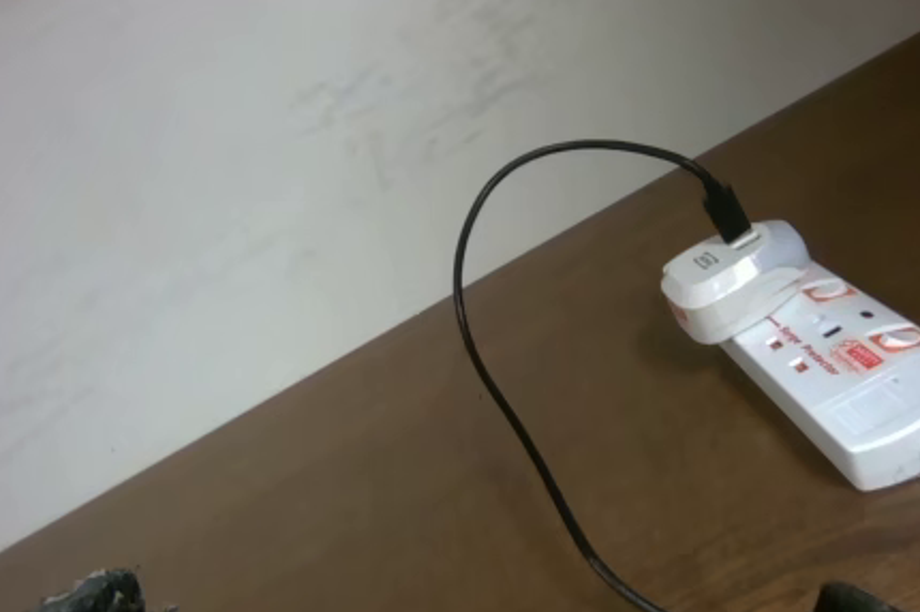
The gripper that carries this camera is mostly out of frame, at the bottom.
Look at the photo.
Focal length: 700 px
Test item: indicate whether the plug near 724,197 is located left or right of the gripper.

right

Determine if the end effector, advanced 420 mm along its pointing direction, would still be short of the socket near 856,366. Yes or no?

no

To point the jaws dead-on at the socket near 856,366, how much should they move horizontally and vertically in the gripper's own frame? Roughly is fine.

162 mm to the right, then 59 mm down

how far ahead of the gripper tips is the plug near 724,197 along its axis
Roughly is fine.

281 mm

